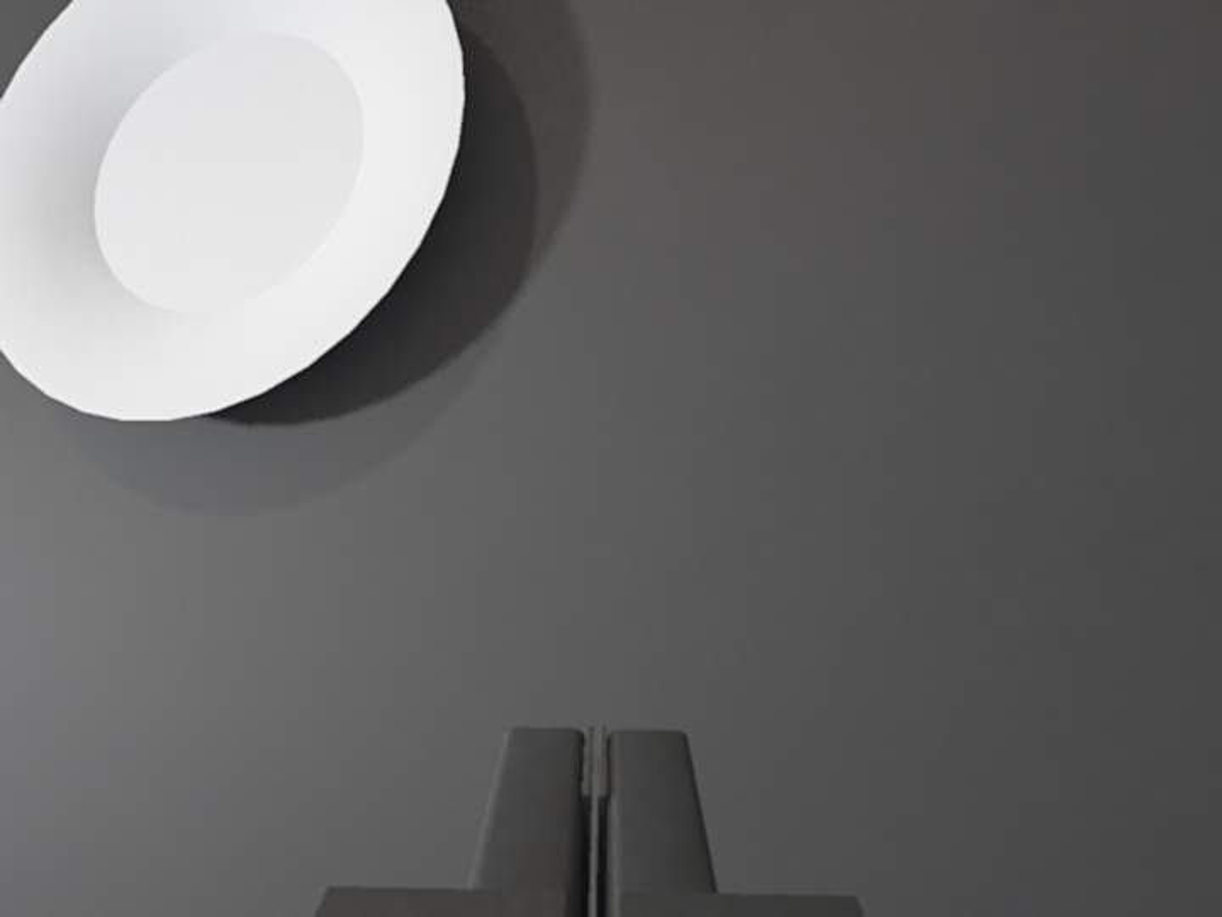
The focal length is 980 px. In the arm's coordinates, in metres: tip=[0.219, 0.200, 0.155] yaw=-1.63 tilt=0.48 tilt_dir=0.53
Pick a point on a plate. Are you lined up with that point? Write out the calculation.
Plate: pixel (214, 191)
Going straight down, the gripper lands at: (713, 772)
Error right in the image ~ -0.150 m
Error up in the image ~ 0.163 m
Image right, in the arm's axes = (cos(yaw), sin(yaw)) = (cos(-1.63), sin(-1.63)) = (-0.059, -0.998)
Image up, in the arm's axes = (-sin(yaw), cos(yaw)) = (0.998, -0.059)
Move = error right * image right + error up * image up = -0.150 * (-0.059, -0.998) + 0.163 * (0.998, -0.059) = (0.172, 0.140) m
New position = tip + move = (0.219, 0.200) + (0.172, 0.140) = (0.391, 0.340) m
Length of the move = sqrt(0.172**2 + 0.140**2) = 0.222 m
Lined up (within 0.02 m)? 0.222 >= 0.02, so no
